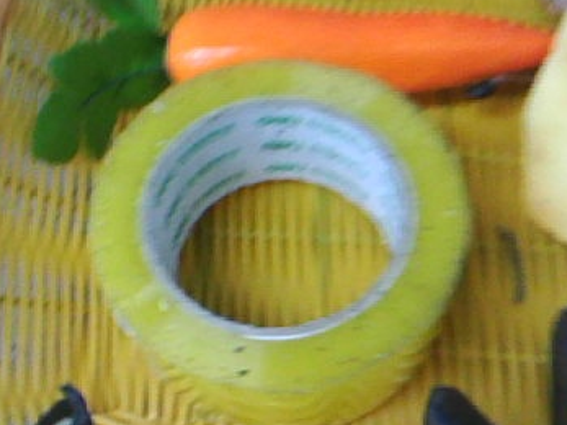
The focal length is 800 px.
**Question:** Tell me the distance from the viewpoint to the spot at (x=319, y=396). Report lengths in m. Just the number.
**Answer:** 0.217

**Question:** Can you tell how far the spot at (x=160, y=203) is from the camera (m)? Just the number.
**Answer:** 0.255

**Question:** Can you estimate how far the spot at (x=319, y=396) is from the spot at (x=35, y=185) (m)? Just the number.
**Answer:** 0.122

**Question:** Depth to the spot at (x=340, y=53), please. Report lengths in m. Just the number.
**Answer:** 0.289

